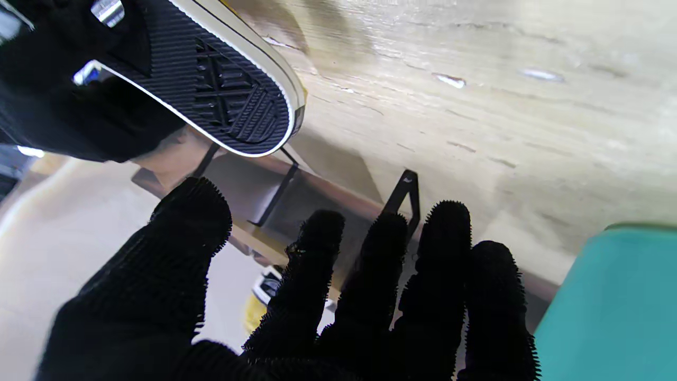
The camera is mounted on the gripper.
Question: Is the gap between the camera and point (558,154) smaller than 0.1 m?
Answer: no

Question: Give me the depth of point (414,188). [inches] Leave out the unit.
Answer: 13.6

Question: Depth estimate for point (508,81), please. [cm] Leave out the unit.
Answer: 14.3

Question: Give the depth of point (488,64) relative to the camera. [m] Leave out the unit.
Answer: 0.140

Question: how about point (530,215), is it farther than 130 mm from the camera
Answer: yes

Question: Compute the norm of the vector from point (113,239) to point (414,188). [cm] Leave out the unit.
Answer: 68.7

